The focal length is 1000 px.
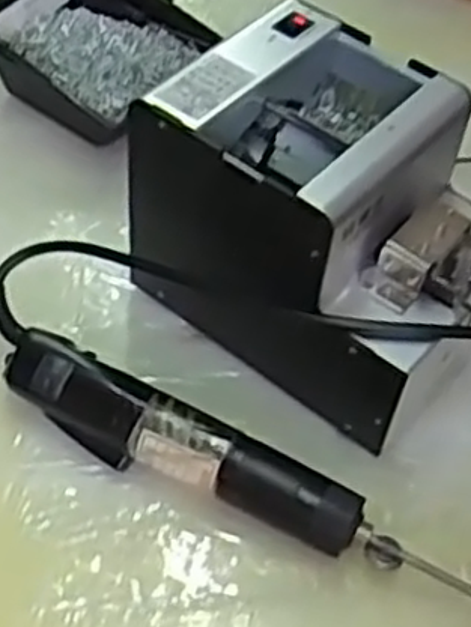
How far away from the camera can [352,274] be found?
49.8cm

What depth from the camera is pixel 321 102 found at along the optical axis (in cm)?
55.9

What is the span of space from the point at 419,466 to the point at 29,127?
1.159ft

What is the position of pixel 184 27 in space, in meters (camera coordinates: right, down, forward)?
(-0.035, -0.195, 0.691)

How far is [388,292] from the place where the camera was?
1.654 feet

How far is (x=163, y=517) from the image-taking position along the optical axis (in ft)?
1.649

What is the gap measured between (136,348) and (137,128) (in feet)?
0.437

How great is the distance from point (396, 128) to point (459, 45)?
0.297 metres

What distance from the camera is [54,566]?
480mm

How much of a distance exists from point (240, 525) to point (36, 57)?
13.81 inches

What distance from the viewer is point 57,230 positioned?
625 mm

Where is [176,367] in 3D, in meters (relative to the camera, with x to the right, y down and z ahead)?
(-0.034, 0.031, 0.569)

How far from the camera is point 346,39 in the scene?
536mm

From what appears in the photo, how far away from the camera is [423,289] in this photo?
0.504 metres

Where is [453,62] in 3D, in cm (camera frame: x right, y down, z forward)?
(16.1, -18.5, 74.8)

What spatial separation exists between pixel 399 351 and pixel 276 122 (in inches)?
5.55

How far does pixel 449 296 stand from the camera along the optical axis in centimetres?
50.5

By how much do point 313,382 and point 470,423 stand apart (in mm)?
95
